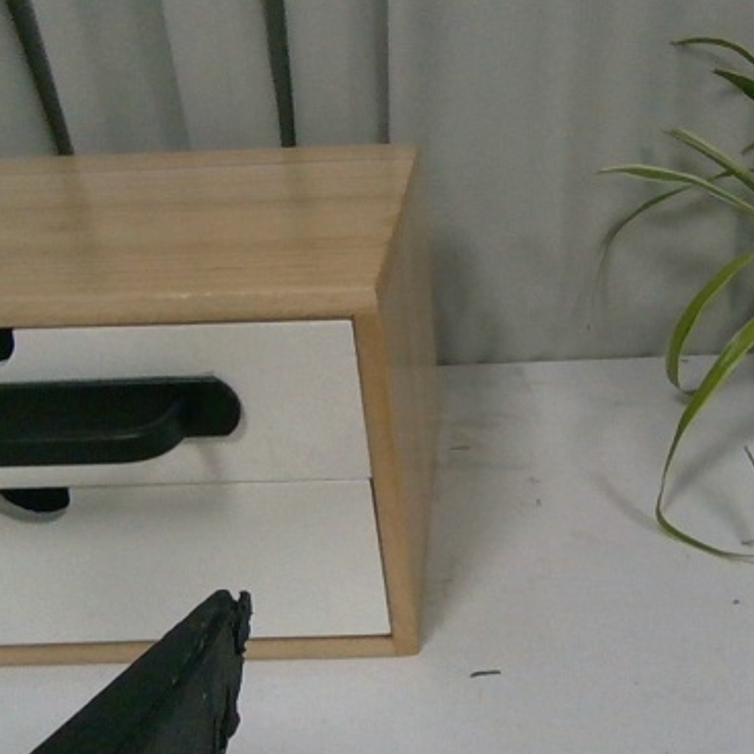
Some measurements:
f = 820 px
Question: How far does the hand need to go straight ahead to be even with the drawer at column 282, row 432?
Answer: About 22.3 centimetres.

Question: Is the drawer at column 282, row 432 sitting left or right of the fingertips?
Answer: Left.

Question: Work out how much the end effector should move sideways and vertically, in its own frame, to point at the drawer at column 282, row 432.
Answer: Left by 9.3 centimetres; down by 11.4 centimetres.

